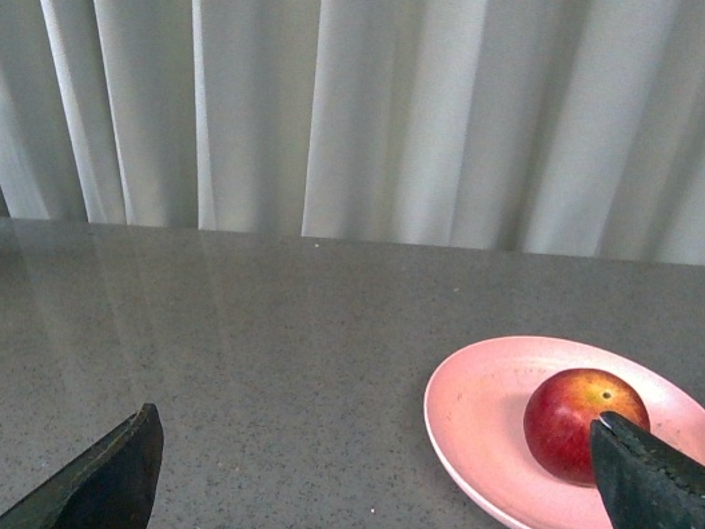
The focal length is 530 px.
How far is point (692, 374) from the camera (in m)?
0.500
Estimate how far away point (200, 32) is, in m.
0.600
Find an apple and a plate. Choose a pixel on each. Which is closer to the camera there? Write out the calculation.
Apple: at (561, 408), depth ≈ 36.5 cm
Plate: at (478, 390), depth ≈ 46.8 cm
Depths: 36.5 < 46.8
Closer: apple
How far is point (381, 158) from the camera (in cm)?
68.6
